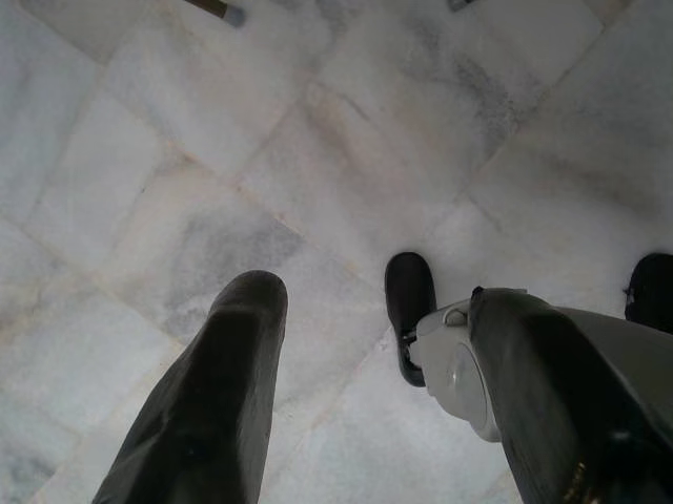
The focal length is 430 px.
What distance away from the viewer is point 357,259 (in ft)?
2.06

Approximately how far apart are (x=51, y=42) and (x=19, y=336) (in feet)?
1.51

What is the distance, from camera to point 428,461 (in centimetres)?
63.8

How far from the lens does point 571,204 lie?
23.51 inches

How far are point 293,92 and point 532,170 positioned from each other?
356mm

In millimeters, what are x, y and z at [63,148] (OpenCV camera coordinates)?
(-424, -157, 654)

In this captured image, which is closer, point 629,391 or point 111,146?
point 629,391

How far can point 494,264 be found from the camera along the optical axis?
2.005ft

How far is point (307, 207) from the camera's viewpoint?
2.063ft

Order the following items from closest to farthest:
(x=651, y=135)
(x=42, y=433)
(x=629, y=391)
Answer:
(x=629, y=391)
(x=651, y=135)
(x=42, y=433)

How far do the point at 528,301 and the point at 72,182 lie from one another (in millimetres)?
737

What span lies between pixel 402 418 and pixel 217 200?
42.7 cm

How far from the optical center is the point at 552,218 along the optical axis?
600mm

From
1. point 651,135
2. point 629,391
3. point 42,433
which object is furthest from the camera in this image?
point 42,433

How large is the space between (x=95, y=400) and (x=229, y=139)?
46.2 centimetres

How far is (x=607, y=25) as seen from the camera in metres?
0.58

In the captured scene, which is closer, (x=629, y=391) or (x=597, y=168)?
(x=629, y=391)

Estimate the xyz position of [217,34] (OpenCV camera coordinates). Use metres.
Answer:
(-0.178, -0.315, 0.619)

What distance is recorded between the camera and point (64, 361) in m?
0.68

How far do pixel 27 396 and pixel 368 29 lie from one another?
0.77 m

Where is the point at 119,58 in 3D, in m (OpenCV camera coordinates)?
(-0.329, -0.288, 0.634)

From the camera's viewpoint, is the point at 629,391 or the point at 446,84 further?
the point at 446,84

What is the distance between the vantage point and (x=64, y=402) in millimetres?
677
